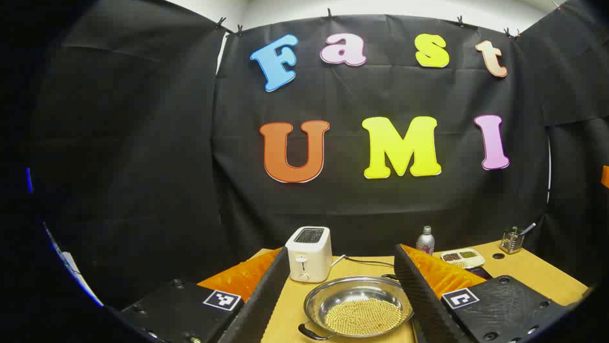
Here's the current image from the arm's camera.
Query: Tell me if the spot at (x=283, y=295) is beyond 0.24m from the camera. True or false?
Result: True.
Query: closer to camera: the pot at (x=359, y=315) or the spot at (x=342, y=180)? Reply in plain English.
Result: The pot at (x=359, y=315) is nearer.
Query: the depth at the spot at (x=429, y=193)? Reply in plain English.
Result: Somewhere near 0.78m.
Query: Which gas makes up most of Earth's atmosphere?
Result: Nitrogen makes up most of Earth's atmosphere.
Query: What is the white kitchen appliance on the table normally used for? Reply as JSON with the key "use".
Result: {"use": "toasting bread"}
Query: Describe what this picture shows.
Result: A wide-angle view between a gripper's two fingers shows a table with a few household items in front of a black curtain decorated with colourful letters.
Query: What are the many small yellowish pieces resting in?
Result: They are in the round metal pan.
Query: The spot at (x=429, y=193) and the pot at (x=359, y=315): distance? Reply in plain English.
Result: Straight line: 0.65m.
